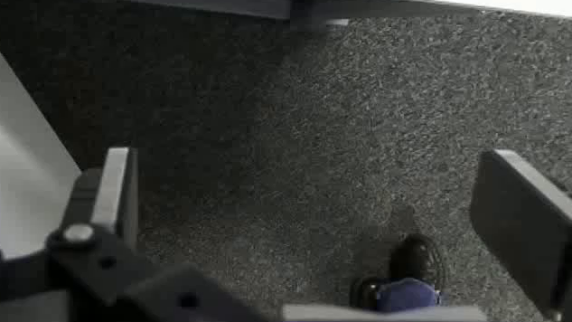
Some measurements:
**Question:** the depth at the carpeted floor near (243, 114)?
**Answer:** 1.59 metres

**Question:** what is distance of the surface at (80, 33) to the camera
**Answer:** 1.42 metres

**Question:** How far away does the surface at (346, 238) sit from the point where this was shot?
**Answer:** 1.74 metres

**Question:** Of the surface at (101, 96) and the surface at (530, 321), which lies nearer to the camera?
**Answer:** the surface at (101, 96)

